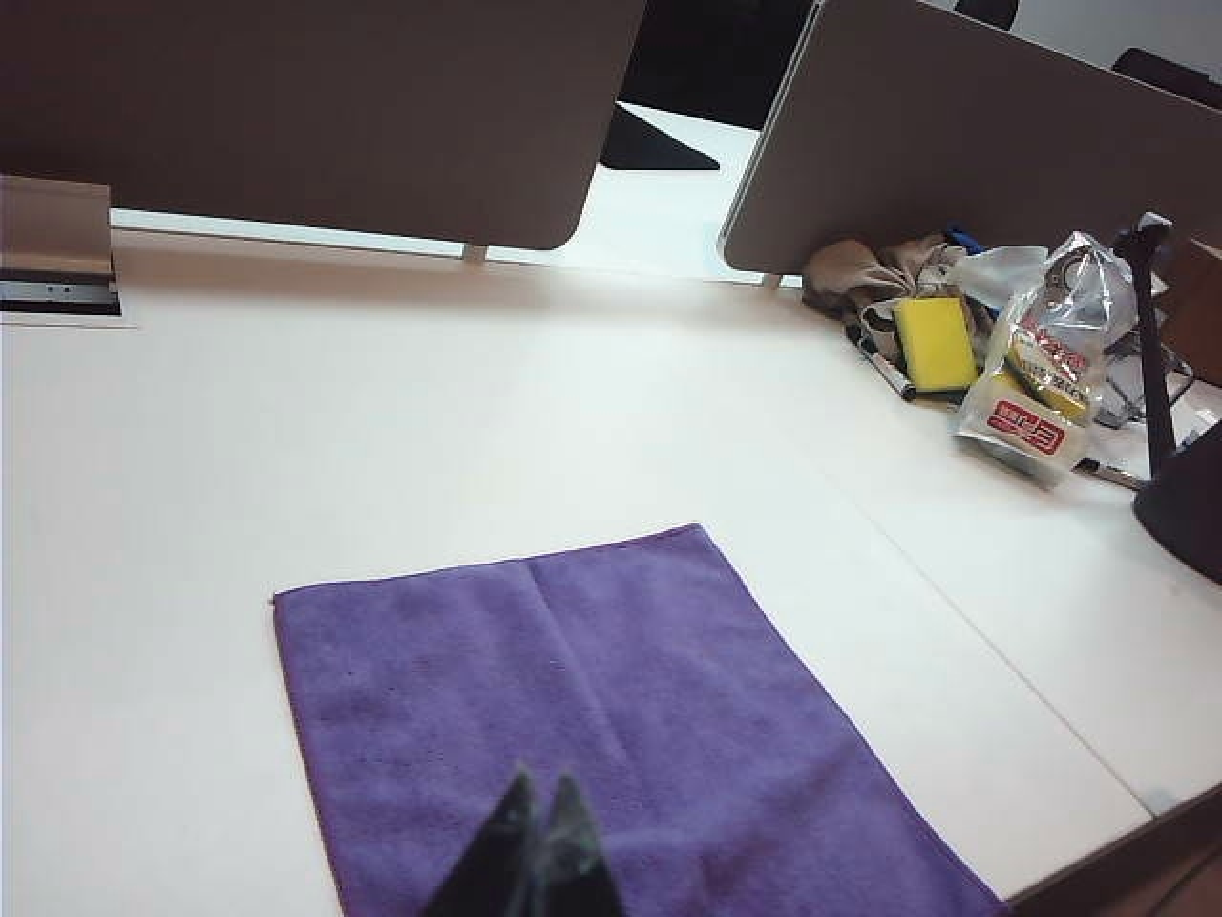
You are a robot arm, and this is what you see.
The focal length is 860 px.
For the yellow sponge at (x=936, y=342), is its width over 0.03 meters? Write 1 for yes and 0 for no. 1
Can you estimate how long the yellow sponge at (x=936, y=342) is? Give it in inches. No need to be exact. Maybe 4 inches.
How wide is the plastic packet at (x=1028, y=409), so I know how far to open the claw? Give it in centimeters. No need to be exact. About 12 centimeters.
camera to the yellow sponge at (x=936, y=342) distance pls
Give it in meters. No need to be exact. Roughly 0.95 meters.
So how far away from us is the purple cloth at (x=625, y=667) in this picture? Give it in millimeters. It's roughly 497 millimeters from the lens.
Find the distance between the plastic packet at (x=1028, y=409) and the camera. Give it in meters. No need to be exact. 0.85 meters from the camera.
